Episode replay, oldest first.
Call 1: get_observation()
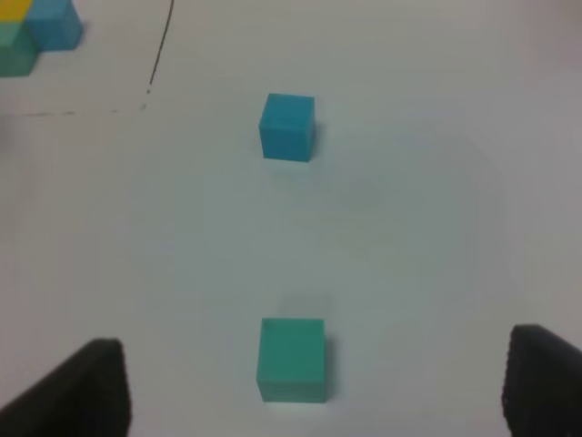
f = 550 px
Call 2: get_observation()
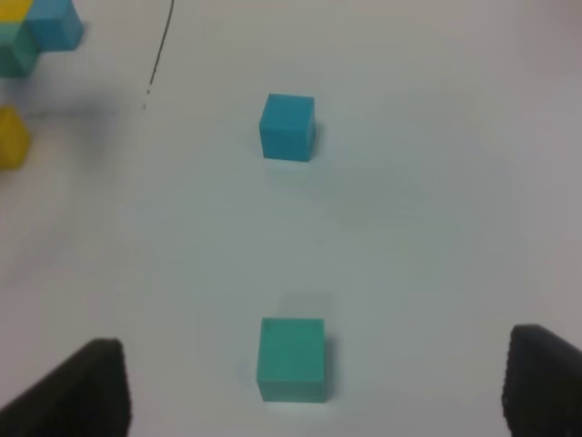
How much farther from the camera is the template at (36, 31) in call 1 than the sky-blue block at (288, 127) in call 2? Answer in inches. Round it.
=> 4 inches
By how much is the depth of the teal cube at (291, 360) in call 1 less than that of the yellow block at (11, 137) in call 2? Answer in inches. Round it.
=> 5 inches
